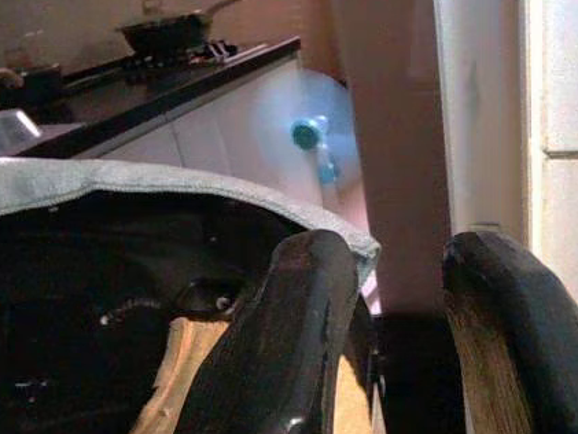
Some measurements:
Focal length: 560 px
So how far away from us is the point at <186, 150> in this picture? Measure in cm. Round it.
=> 102 centimetres
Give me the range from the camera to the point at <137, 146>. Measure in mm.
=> 932 millimetres
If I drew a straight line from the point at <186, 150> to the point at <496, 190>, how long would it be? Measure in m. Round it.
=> 0.78 metres
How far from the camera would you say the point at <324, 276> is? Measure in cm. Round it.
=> 8 centimetres
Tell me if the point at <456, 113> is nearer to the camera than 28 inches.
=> yes
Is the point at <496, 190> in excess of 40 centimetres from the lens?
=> no
